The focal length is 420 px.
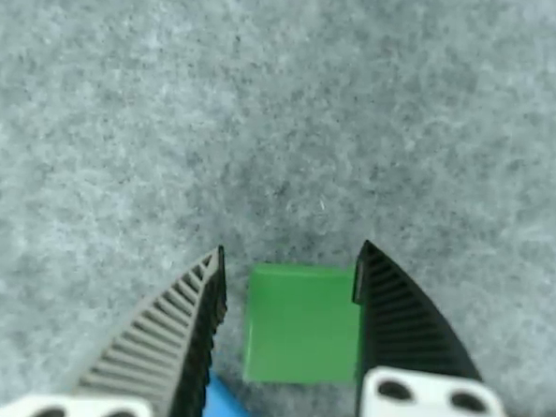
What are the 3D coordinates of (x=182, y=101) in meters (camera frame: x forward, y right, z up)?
(0.123, -0.028, 0.031)

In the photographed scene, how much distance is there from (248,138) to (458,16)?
0.075 m

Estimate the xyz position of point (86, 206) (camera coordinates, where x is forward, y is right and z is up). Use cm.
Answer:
(12.3, -5.6, 0.1)

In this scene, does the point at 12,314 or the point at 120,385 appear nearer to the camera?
the point at 120,385

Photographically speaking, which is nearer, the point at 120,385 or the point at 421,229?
the point at 120,385

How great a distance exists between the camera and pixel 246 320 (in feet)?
0.440

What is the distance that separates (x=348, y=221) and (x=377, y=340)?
5.3 cm

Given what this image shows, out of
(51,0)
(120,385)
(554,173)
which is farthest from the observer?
(554,173)

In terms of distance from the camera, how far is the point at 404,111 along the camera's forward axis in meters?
0.135

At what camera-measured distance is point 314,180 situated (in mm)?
133

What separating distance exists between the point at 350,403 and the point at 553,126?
0.381 feet

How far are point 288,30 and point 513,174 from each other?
88 millimetres

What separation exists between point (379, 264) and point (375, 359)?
0.109ft

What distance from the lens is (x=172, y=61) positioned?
0.121 m

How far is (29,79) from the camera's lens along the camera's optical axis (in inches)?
4.50

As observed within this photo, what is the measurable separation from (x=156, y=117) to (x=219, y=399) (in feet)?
0.285

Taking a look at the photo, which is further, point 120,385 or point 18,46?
point 18,46

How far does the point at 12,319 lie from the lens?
0.123 metres

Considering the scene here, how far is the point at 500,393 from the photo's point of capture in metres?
0.160

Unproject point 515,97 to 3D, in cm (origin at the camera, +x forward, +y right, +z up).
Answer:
(14.1, 7.7, 3.6)

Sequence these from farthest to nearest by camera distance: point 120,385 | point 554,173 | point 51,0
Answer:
point 554,173
point 51,0
point 120,385

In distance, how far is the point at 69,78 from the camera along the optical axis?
116 millimetres

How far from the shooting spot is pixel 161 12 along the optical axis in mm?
118
